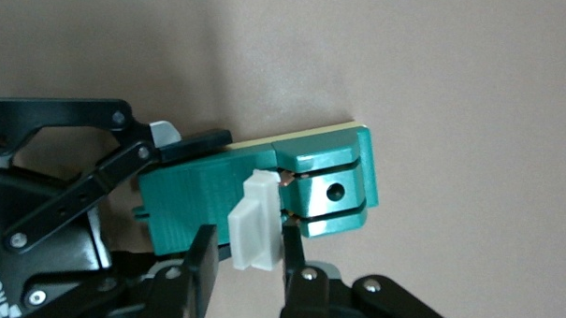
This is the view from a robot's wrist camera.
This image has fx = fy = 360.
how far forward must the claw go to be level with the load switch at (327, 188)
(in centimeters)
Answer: 0.9 centimeters
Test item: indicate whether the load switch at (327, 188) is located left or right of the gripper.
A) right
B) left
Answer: A)
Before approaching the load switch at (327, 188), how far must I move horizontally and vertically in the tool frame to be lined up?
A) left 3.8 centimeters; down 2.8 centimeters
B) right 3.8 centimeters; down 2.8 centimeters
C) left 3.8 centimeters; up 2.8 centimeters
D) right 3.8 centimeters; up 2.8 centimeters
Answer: D)
